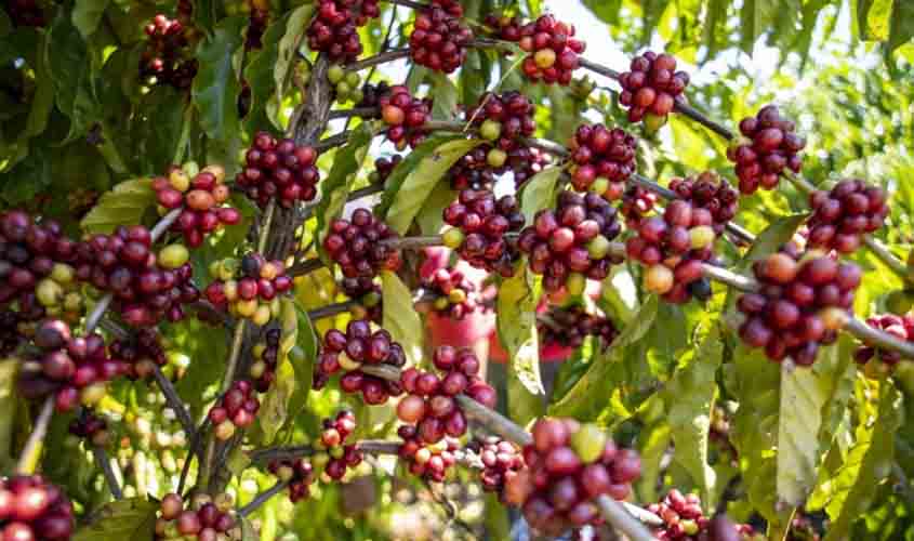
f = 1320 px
Input: Before the grasp: does the cluster of coffee cherries near <569, 475> fit within a 10 cm grip aperture?
Output: yes
Input: Who's closer to the camera, the cluster of coffee cherries near <569, 475> or the green leaf near <694, 408>?
Output: the cluster of coffee cherries
